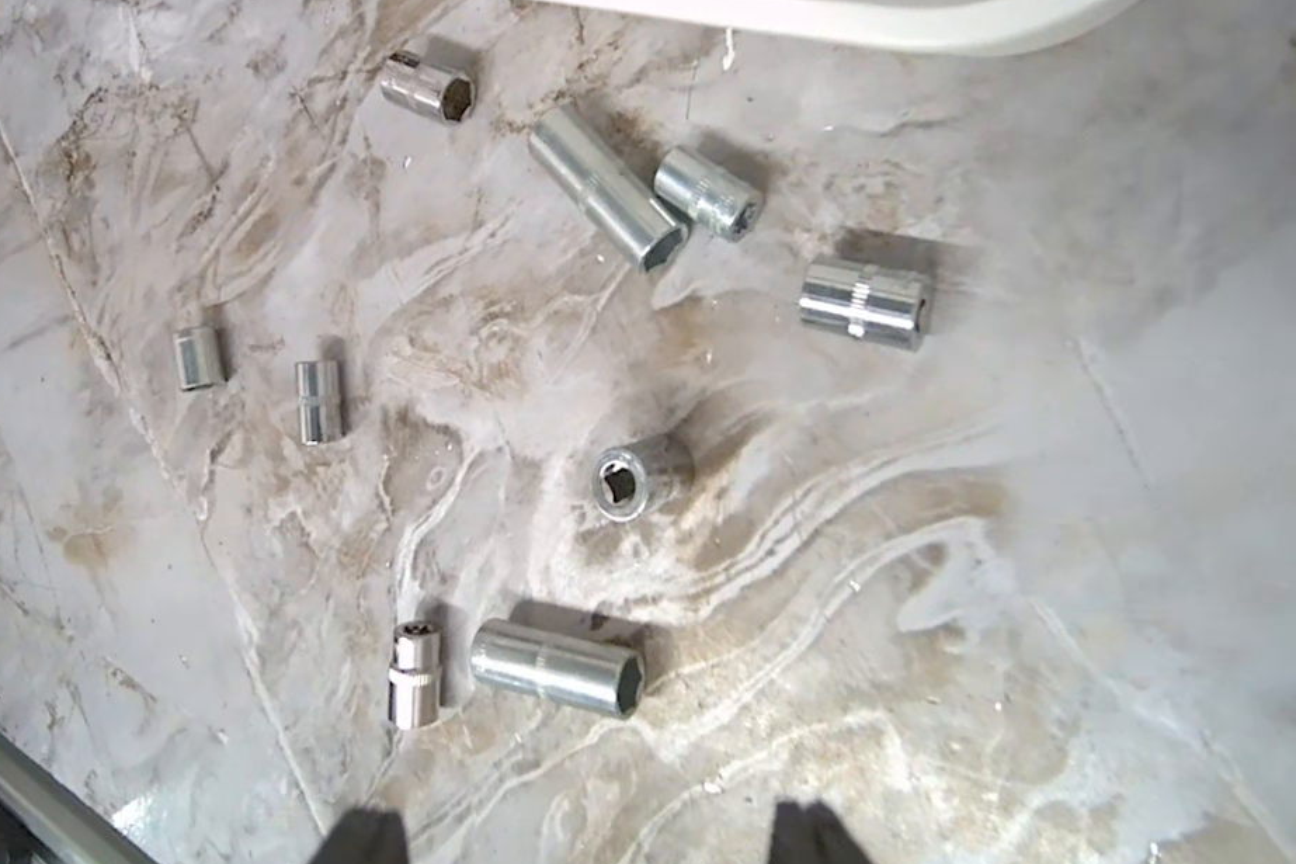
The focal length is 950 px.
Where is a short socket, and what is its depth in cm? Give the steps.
Location: (718, 201)
Opposite edges: (659, 166), (753, 223)
Size in pixels = √((753 - 659)² + (223 - 166)²) = 110 px
Physical size ≈ 2.7 cm
Distance from the camera = focal length · physical size / size in pixels = 950 · 2.7 / 110 = 23.3 cm
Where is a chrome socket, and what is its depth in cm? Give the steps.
Location: (577, 155)
Opposite edges: (540, 121), (670, 257)
Size in pixels = √((670 - 540)² + (257 - 121)²) = 188 px
Physical size ≈ 4.9 cm
Distance from the camera = focal length · physical size / size in pixels = 950 · 4.9 / 188 = 24.8 cm
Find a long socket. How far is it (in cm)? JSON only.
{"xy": [521, 658], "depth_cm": 25.7}
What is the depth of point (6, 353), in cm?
42.0
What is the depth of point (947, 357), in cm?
21.2
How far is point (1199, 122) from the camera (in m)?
0.186
